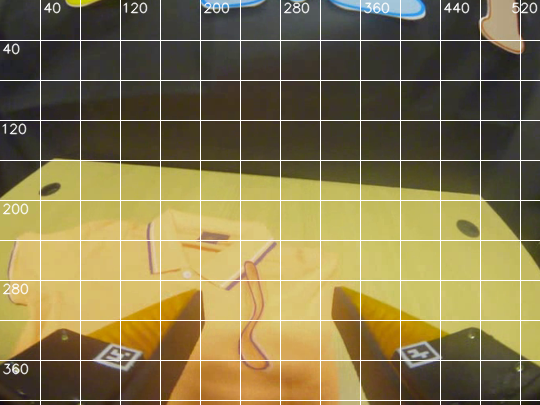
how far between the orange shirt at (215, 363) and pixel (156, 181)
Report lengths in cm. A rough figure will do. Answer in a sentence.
The direct distance between the orange shirt at (215, 363) and pixel (156, 181) works out to 37 centimetres.
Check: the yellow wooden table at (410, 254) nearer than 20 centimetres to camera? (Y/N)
N.
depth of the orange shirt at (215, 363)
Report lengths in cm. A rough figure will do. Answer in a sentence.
The distance from the camera to the orange shirt at (215, 363) is 19 centimetres.
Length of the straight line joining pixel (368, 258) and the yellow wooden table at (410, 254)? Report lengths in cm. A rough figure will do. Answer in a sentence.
The actual distance between pixel (368, 258) and the yellow wooden table at (410, 254) is close to 7 centimetres.
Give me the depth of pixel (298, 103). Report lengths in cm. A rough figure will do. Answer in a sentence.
In this image, the depth of pixel (298, 103) is roughly 38 centimetres.
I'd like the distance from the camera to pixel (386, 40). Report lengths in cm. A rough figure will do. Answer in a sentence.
Pixel (386, 40) sits 28 centimetres from the camera.
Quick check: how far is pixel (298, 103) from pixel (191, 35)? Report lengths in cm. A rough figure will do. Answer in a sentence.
Measured point to point, pixel (298, 103) and pixel (191, 35) are 22 centimetres apart.
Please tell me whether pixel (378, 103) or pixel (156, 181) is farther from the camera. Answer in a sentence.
Of pixel (378, 103) and pixel (156, 181), the one farther from the camera is pixel (156, 181).
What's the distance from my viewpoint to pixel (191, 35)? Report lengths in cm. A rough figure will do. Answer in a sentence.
The photo places pixel (191, 35) at a depth of 31 centimetres.
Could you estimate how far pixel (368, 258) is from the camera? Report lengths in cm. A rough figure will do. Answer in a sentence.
The distance from the camera to pixel (368, 258) is 32 centimetres.
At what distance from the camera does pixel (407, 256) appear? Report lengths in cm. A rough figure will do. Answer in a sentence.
Relative to the camera, pixel (407, 256) sits at a depth of 32 centimetres.
